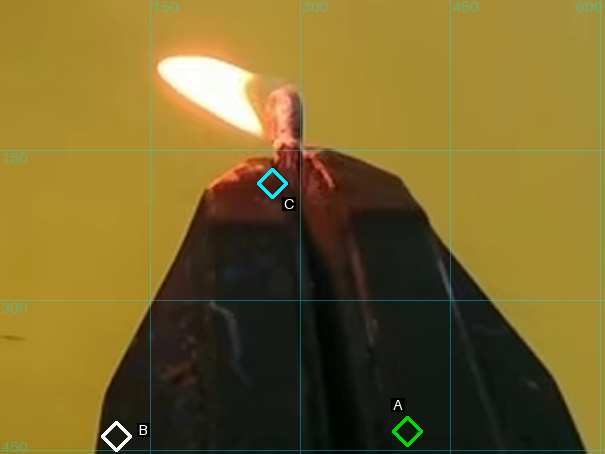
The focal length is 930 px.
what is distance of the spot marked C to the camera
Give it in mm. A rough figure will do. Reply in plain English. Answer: It's about 88mm away.
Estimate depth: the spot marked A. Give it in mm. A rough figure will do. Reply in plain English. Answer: Maybe 64mm.
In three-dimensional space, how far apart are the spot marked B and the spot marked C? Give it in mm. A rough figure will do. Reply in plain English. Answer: ~31mm
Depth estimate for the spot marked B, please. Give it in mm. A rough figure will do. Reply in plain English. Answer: 66mm from the camera.
